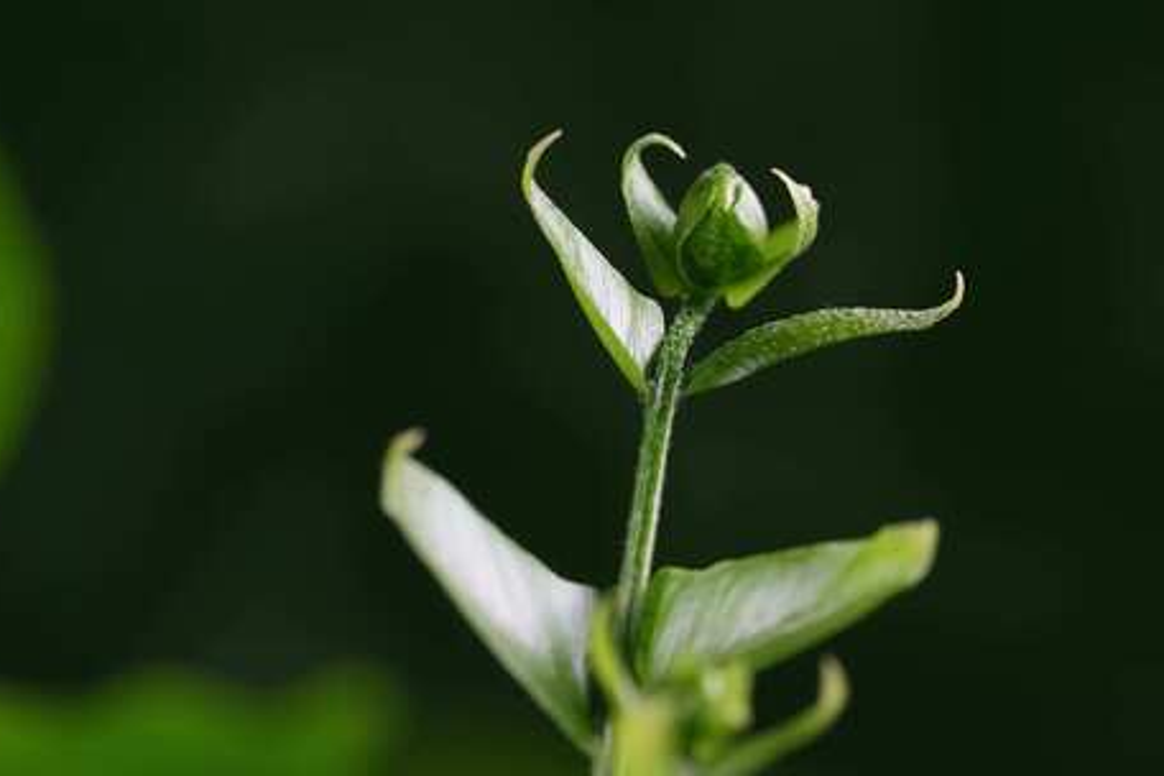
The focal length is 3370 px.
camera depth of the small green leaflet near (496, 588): 15cm
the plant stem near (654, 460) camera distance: 14cm
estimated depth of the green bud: 15cm
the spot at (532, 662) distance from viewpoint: 15cm
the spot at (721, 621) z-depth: 14cm
